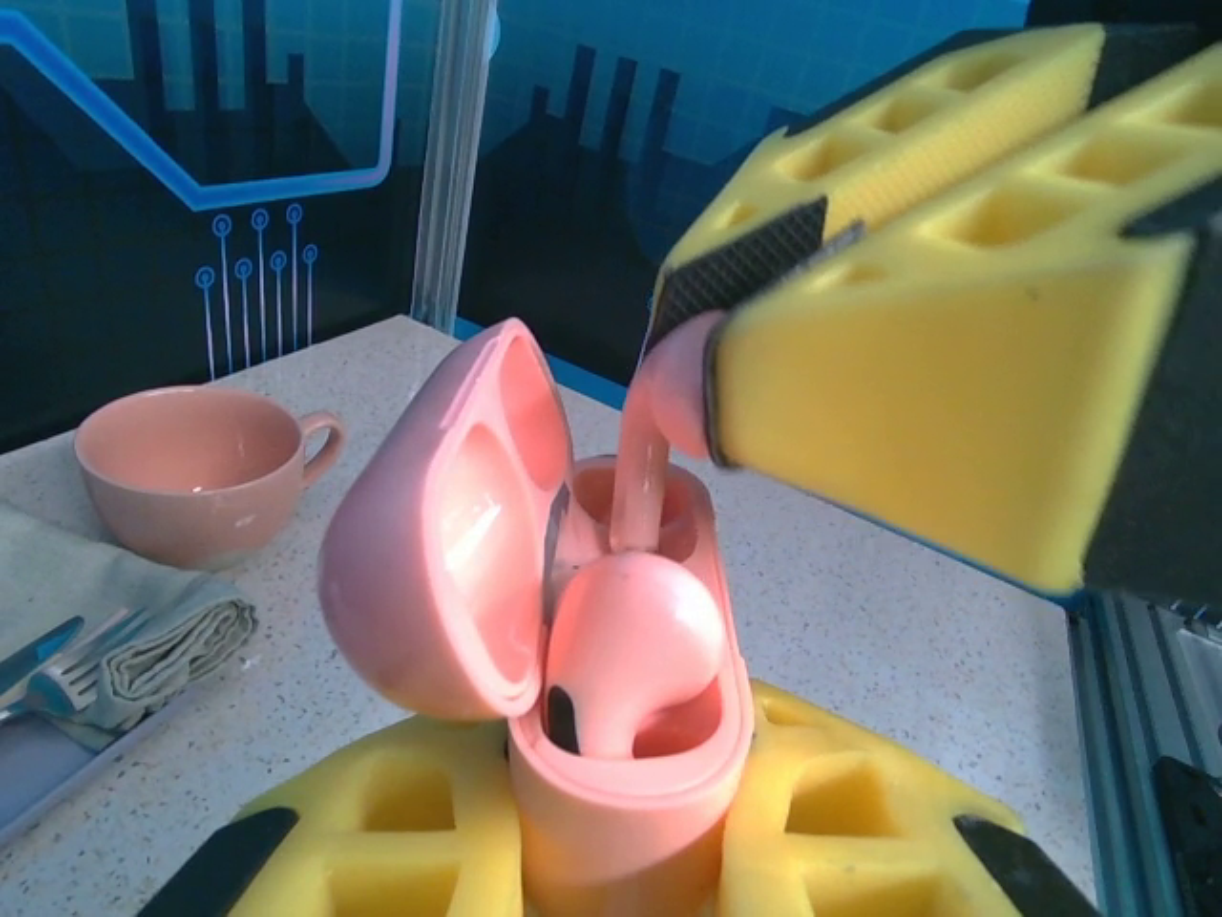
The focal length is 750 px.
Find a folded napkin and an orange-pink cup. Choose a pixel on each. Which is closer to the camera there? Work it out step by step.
Folded napkin: at (161, 640), depth ≈ 33.9 cm
Orange-pink cup: at (191, 469), depth ≈ 47.2 cm
Comparison: 33.9 < 47.2
Closer: folded napkin
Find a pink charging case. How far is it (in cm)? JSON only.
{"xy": [632, 805], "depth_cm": 5.5}
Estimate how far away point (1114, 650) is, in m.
0.58
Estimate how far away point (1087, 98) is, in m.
0.09
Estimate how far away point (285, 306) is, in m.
0.67
